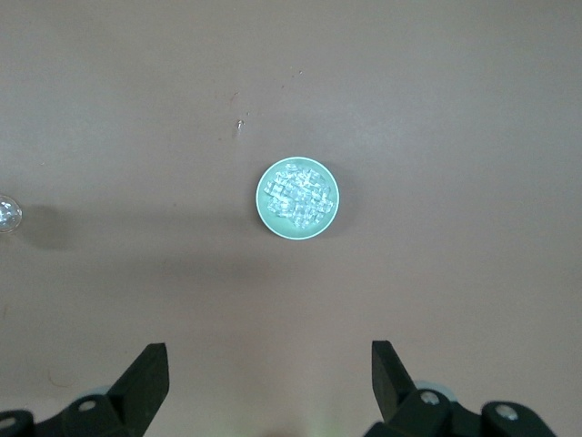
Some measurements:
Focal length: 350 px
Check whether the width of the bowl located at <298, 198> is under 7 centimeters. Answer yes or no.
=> no
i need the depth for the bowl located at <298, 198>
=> about 60.0 centimeters
